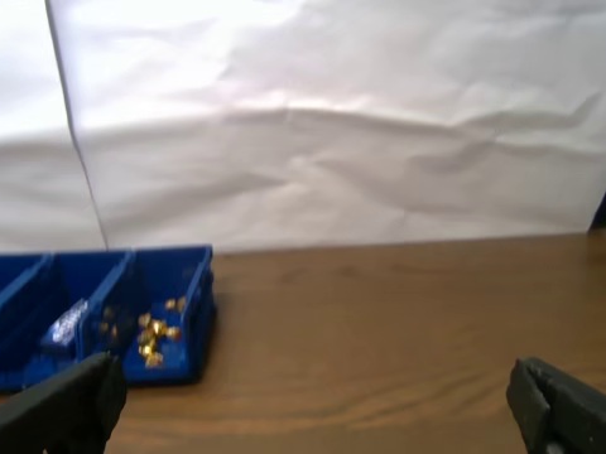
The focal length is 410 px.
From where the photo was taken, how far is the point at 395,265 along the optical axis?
24.53 inches

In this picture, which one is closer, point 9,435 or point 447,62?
point 9,435

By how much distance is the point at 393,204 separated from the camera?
655 mm

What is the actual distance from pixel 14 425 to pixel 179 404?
36.7 cm

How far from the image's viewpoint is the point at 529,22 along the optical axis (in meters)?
0.55

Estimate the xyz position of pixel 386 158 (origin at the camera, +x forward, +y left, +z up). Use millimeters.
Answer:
(619, -127, 103)

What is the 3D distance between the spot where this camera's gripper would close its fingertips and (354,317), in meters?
0.42

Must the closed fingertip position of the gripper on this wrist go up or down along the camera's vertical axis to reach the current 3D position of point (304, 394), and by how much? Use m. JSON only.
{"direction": "down", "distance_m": 0.132}

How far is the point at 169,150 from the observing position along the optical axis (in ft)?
1.92

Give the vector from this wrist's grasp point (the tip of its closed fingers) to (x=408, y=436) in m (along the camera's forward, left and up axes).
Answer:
(0.252, -0.087, -0.151)

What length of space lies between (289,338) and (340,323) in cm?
6.5

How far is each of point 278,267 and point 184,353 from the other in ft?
0.82

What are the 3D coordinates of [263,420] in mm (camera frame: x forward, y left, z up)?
(376, 36, -177)

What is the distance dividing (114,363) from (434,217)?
25.22 inches

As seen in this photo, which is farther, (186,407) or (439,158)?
(439,158)

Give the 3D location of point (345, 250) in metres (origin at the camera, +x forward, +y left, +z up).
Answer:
(0.670, -0.069, -0.038)

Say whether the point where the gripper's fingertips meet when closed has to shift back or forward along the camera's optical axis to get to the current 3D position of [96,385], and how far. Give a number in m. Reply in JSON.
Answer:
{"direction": "back", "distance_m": 0.018}

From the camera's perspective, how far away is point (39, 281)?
0.48m

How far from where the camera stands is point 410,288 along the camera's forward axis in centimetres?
56.4

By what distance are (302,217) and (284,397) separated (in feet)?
1.02

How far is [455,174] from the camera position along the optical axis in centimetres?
64.0

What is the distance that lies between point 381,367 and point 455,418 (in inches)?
3.46

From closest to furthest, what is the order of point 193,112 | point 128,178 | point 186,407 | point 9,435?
1. point 9,435
2. point 186,407
3. point 193,112
4. point 128,178

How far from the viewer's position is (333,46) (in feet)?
1.84

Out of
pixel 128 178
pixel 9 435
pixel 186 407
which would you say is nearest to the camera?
pixel 9 435

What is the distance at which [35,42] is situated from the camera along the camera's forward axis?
1.795 feet

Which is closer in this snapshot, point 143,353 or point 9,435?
point 9,435
